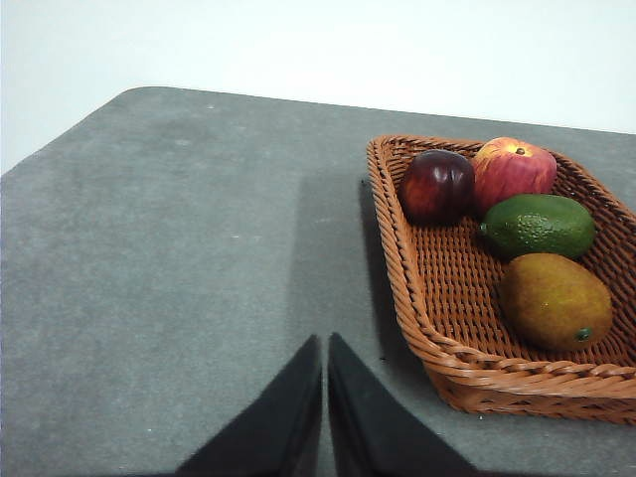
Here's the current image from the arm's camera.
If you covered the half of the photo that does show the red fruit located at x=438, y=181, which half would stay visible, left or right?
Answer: Left.
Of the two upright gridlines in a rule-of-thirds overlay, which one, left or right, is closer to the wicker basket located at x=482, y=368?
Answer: Right.
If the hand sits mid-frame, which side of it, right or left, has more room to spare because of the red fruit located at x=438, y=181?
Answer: Left.
